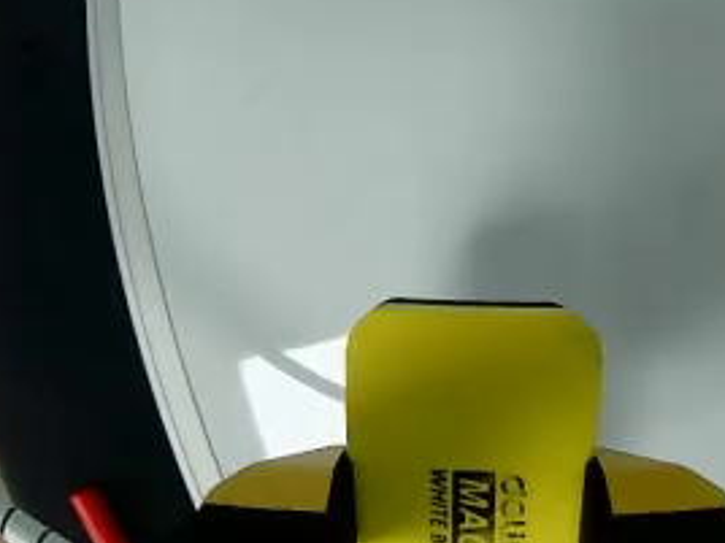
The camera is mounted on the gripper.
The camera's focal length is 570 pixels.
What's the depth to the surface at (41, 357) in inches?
9.0 in.
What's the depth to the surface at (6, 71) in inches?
8.9 in.
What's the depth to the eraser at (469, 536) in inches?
3.9 in.
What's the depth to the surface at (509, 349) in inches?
3.9 in.
